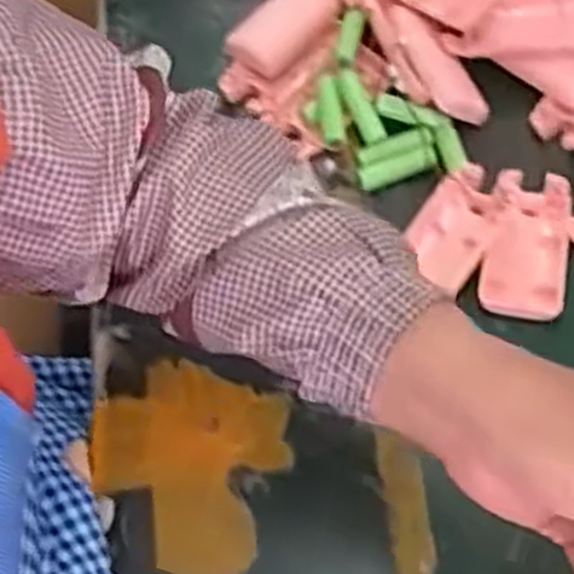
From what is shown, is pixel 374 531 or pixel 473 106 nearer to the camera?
pixel 374 531

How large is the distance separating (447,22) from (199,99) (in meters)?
0.26

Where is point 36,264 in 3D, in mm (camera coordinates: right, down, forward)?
(-95, -9, 355)

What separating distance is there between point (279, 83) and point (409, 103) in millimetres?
89

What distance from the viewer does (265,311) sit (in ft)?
1.18

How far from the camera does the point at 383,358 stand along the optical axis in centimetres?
34.6

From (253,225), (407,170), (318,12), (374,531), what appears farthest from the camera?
(318,12)

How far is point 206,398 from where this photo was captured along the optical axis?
50.9 cm

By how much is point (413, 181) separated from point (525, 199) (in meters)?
0.07

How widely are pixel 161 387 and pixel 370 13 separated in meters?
0.28

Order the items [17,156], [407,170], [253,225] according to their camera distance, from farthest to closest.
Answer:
[407,170], [253,225], [17,156]

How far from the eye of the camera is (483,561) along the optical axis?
466 mm

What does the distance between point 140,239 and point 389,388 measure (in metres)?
0.12

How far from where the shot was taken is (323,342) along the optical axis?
35.8cm

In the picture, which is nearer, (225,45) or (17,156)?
(17,156)

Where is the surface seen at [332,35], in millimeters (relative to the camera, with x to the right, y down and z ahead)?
(31, -170, 619)

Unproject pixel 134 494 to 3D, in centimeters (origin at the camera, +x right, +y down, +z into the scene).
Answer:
(-7.8, 10.7, 48.3)

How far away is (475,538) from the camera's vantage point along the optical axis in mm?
470

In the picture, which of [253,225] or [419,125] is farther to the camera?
[419,125]

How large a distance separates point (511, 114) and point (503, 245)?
115 mm

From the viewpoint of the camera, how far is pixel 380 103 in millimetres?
578

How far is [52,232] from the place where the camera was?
0.35 metres

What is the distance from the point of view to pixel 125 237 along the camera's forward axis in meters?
0.39
